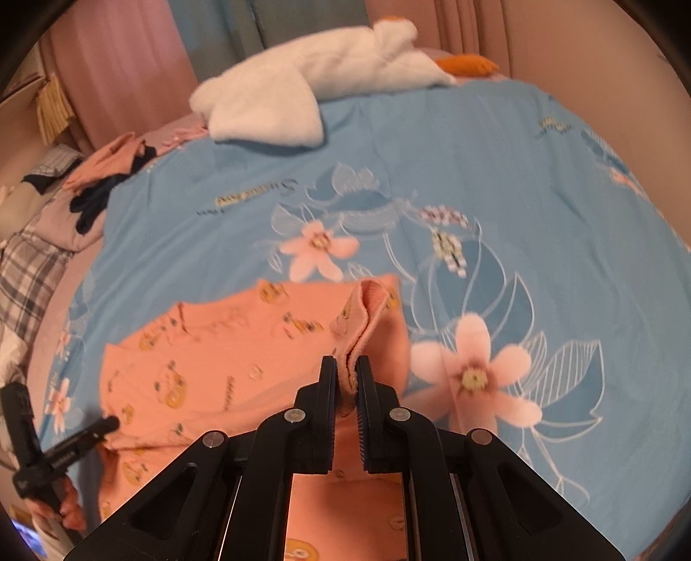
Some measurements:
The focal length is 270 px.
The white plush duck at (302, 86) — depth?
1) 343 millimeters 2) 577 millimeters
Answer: 1
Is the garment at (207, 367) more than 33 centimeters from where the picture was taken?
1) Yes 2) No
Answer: 2
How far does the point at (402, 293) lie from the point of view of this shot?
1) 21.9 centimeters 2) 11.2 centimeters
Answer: 1
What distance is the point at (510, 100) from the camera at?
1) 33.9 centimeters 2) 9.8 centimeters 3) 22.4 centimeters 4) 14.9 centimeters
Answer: 1
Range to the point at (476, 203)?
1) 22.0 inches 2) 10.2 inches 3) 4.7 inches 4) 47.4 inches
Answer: 2
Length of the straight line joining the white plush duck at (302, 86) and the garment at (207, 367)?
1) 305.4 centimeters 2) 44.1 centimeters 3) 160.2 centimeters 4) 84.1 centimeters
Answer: 2
